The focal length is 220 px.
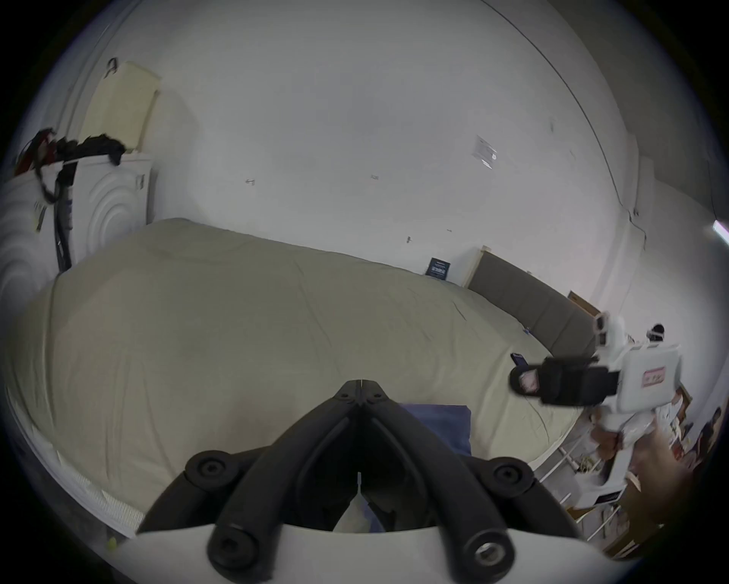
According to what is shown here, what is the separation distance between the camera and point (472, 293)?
53.06 inches

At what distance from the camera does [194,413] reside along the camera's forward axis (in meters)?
0.210

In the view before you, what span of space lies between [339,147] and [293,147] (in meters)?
0.243

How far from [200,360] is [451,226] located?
58.50 inches

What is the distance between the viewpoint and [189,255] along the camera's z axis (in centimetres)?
55.9

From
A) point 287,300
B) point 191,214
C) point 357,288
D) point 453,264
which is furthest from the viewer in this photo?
point 453,264

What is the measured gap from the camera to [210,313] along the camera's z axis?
15.66 inches

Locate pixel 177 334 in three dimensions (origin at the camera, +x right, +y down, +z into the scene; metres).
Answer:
(-0.360, 0.081, 0.307)

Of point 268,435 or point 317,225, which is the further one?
point 317,225

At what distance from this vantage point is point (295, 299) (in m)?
0.580

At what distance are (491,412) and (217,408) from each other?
0.564m

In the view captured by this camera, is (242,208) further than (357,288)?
Yes

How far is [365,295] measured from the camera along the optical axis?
0.758m

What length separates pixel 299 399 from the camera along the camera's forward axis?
12.35 inches

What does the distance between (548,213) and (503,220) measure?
0.728 metres

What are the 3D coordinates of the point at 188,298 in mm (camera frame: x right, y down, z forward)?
(-419, 14, 399)

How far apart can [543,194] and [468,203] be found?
100.3 cm

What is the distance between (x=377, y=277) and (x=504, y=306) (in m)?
0.838

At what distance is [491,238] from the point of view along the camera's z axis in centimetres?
147.9

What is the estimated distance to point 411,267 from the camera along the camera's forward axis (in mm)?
1415

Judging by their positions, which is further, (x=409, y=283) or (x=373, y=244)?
(x=373, y=244)

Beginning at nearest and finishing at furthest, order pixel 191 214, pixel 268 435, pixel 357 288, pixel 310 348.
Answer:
1. pixel 268 435
2. pixel 310 348
3. pixel 357 288
4. pixel 191 214

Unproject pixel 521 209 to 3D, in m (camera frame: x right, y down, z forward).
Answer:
(1.325, -0.707, 1.422)
